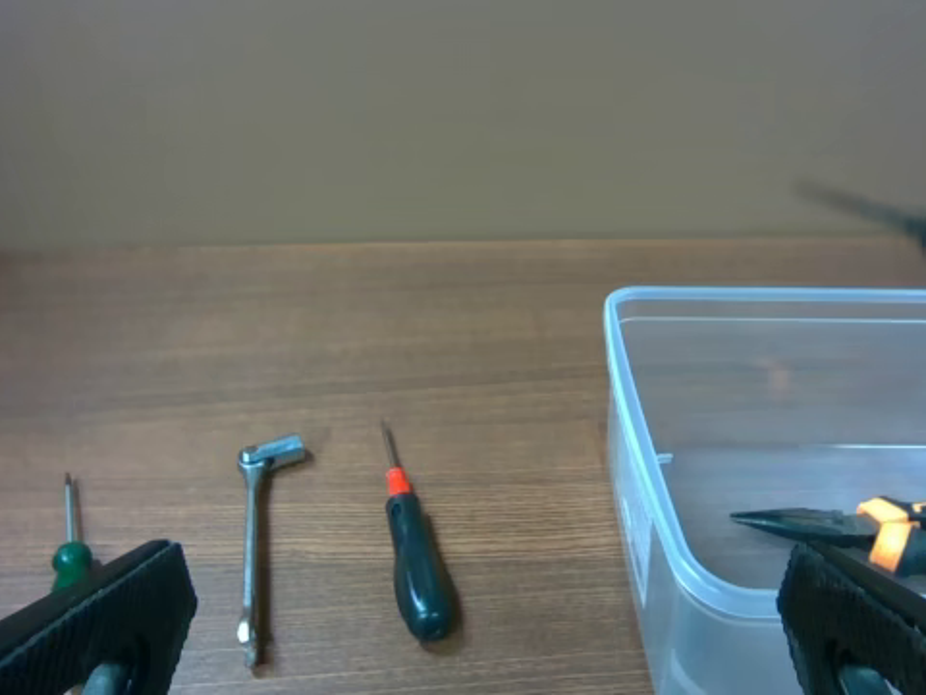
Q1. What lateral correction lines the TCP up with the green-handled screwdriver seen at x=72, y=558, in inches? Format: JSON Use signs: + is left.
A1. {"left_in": 7.5}

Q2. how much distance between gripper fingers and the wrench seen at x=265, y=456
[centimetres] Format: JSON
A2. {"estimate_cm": 28.1}

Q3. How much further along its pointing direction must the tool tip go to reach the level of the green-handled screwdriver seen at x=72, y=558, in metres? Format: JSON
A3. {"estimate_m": 0.141}

